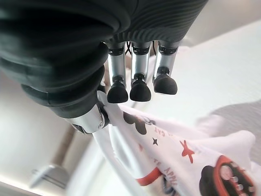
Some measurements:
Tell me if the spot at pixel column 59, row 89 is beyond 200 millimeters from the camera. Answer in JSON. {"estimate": false}
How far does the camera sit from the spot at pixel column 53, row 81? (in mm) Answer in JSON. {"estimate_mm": 60}
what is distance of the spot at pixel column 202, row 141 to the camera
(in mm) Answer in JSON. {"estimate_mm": 199}
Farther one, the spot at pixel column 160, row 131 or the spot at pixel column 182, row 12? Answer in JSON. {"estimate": "spot at pixel column 160, row 131"}
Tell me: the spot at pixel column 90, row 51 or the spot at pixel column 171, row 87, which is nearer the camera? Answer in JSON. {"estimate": "spot at pixel column 90, row 51"}
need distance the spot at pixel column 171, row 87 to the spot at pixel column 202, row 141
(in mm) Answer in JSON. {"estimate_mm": 124}
